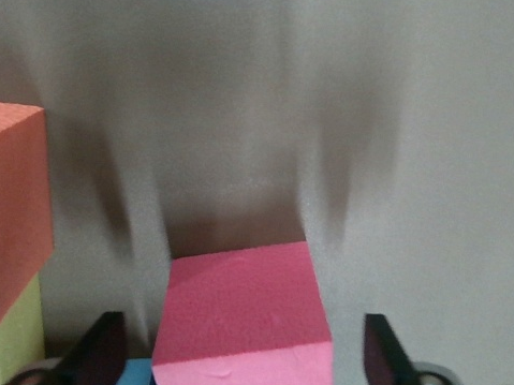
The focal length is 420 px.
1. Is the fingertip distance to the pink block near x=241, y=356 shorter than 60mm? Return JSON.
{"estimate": true}
